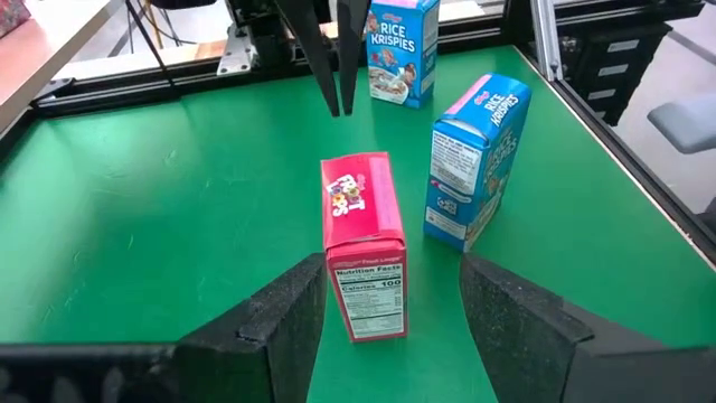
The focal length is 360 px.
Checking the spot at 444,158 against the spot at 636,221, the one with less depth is the spot at 444,158.
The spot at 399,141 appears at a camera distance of 41.6 cm.
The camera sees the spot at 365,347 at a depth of 26.7 cm.
